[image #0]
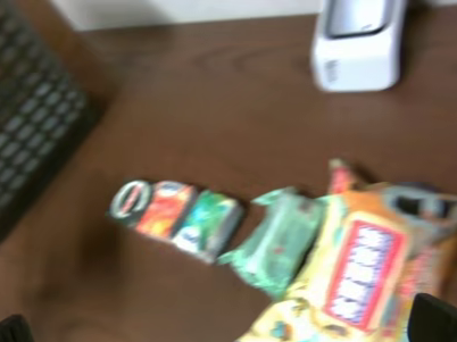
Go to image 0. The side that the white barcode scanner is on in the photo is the right.
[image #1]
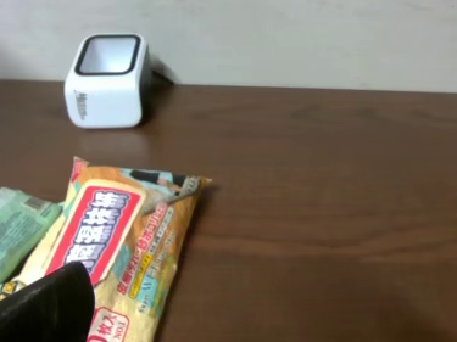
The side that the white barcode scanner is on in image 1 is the left.
